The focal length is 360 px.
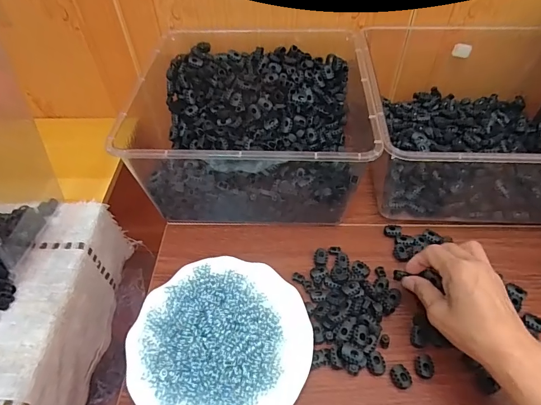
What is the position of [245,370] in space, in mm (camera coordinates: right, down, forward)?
(-24, 162, 350)

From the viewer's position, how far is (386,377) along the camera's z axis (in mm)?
366

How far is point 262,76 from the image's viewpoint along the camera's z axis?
0.537 m

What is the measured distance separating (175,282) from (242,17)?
1.335 feet

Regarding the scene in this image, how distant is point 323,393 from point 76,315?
33.5 centimetres

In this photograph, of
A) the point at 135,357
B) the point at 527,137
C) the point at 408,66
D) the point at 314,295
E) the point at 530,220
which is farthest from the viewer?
the point at 408,66

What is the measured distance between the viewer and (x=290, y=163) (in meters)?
0.516

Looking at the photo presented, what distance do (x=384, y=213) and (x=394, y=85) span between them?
279 millimetres

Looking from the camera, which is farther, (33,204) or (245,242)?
(33,204)

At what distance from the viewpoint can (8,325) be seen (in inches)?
17.19

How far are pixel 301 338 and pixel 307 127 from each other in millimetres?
287

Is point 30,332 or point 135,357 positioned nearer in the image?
point 135,357

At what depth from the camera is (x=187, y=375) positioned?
349 millimetres

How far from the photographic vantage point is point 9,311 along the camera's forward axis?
44.6 cm

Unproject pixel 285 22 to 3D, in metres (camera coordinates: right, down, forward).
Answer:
(0.022, -0.278, 0.560)

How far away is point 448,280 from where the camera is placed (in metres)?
0.338

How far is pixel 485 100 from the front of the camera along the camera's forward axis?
1.965 feet

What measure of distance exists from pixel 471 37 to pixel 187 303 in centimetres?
56.1

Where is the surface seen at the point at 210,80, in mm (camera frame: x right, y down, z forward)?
(-92, -185, 553)

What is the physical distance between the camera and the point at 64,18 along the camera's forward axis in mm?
560

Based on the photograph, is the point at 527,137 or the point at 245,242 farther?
the point at 527,137

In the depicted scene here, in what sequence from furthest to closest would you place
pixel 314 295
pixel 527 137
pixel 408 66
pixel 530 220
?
pixel 408 66, pixel 527 137, pixel 530 220, pixel 314 295

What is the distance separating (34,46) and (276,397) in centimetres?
63.4
